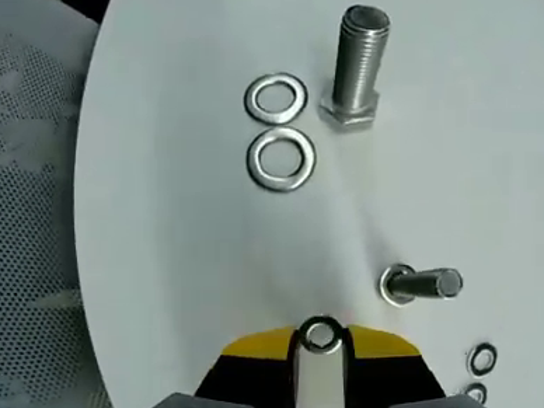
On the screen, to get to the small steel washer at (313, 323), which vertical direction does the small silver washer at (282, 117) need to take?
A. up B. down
B
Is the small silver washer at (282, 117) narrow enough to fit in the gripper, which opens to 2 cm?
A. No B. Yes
A
